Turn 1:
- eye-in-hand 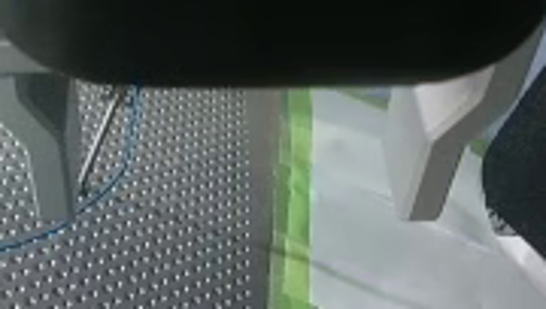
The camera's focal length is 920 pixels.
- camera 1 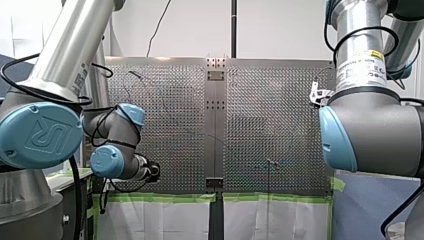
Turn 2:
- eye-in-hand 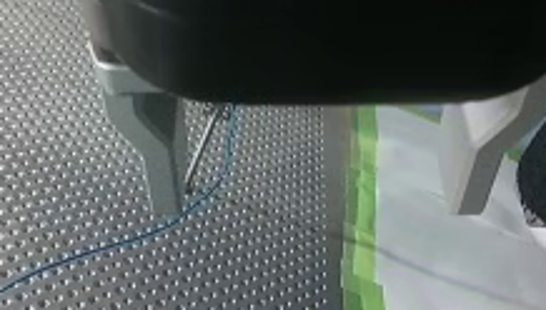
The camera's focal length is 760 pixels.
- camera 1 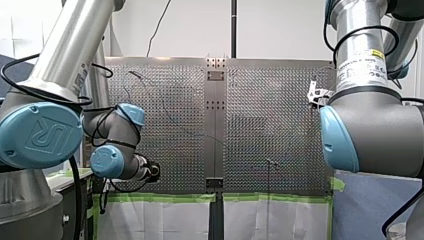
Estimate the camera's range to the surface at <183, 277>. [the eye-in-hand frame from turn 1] 817 millimetres
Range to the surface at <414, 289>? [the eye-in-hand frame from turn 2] 888 millimetres
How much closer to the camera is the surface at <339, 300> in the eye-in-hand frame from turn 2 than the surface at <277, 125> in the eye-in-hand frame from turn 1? 276 millimetres
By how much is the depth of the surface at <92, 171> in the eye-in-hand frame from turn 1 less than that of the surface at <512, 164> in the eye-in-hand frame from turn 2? 382 millimetres
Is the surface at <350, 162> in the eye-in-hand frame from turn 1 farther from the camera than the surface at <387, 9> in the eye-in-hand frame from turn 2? yes
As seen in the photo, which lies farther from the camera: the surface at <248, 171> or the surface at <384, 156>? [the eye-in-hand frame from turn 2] the surface at <384, 156>
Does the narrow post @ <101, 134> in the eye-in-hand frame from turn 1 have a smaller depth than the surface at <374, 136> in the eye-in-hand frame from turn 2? yes
